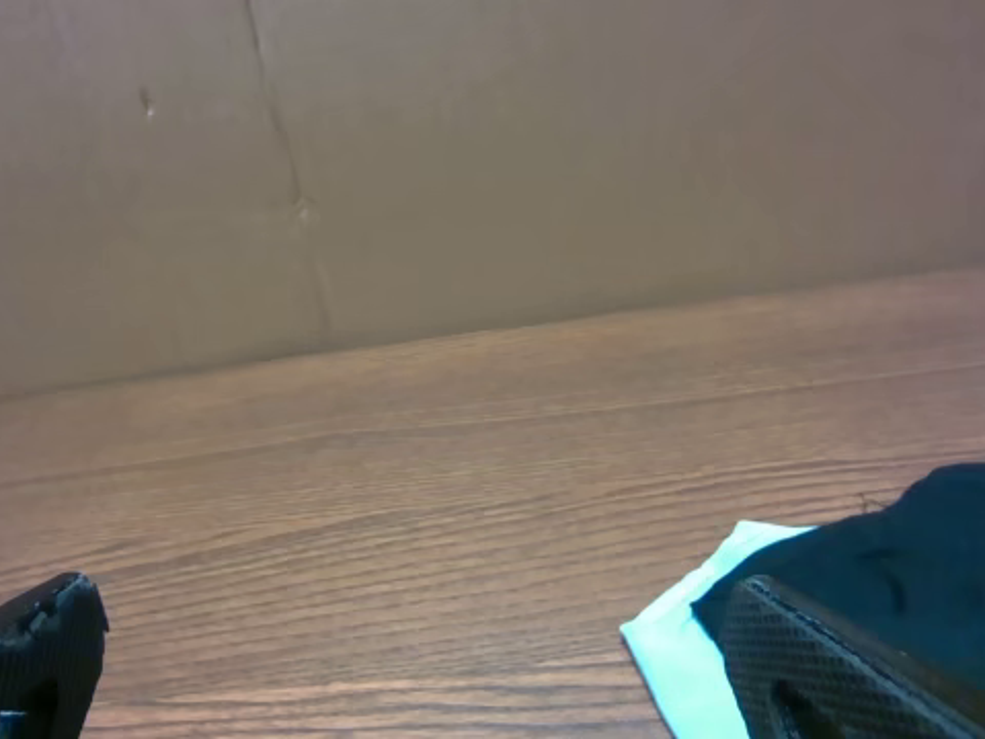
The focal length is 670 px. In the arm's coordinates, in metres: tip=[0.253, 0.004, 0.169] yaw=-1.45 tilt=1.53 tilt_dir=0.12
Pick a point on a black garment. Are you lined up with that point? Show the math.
Black garment: at (944, 571)
Where the gripper would land if lowered vertically: below the picture
Offset right in the picture ≈ 0.213 m
Offset up in the picture ≈ 0.154 m
Picture right, in the arm's axes = (cos(yaw), sin(yaw)) = (cos(-1.45), sin(-1.45)) = (0.121, -0.993)
Picture up, in the arm's axes = (-sin(yaw), cos(yaw)) = (0.993, 0.121)
Move = offset right × picture right + offset up × picture up = 0.213 × (0.121, -0.993) + 0.154 × (0.993, 0.121) = (0.179, -0.193) m
Target = tip + move = (0.253, 0.004) + (0.179, -0.193) = (0.432, -0.189) m
Distance to move = √(0.179² + (-0.193)²) = 0.263 m
Lined up (within 0.02 m)? 0.263 ≥ 0.02, so no
